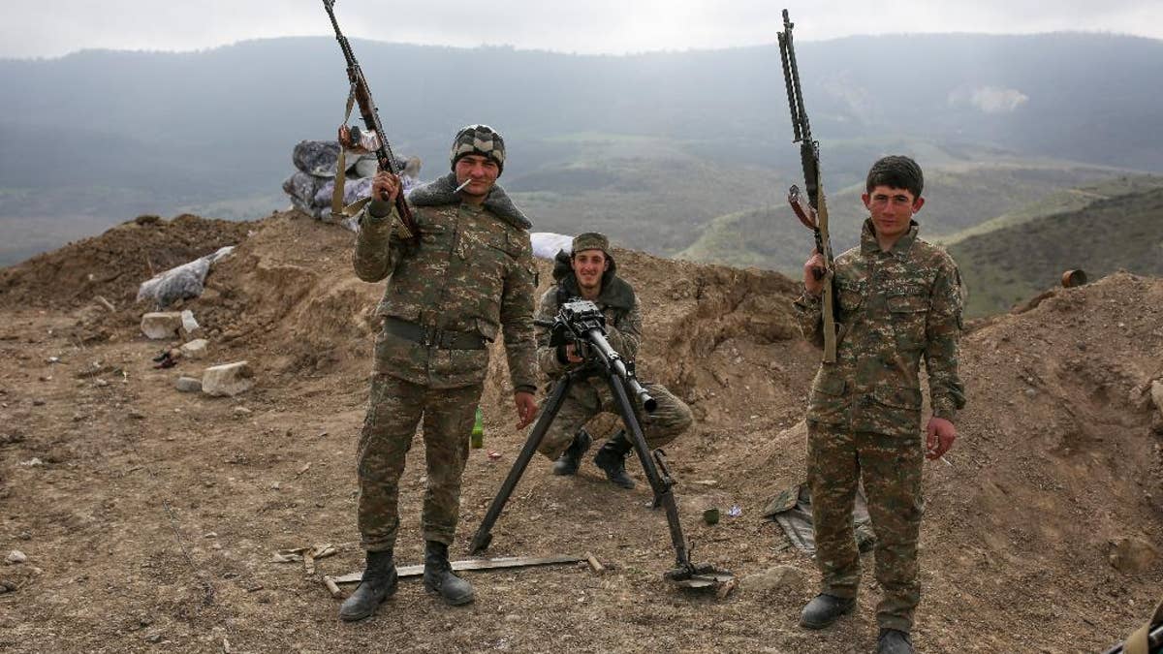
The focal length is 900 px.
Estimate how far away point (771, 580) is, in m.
4.867
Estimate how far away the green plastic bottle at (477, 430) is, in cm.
709.4
